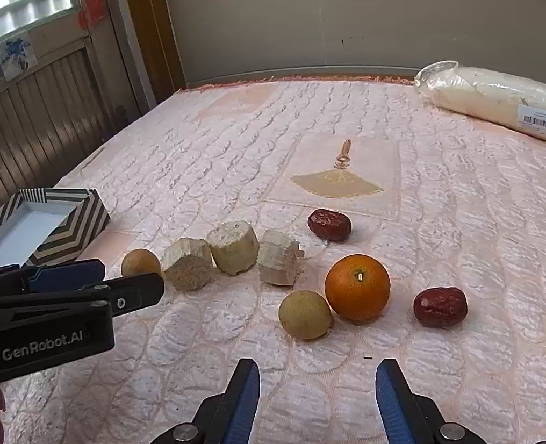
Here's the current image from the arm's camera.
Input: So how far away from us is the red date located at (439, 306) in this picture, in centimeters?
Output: 14 cm
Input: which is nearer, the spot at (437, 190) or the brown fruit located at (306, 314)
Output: the brown fruit located at (306, 314)
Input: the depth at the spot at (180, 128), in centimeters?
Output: 46 cm
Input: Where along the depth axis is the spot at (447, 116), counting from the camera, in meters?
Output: 0.35 m
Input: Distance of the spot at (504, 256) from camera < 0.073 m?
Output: nope
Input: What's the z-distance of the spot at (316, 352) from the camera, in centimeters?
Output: 15 cm
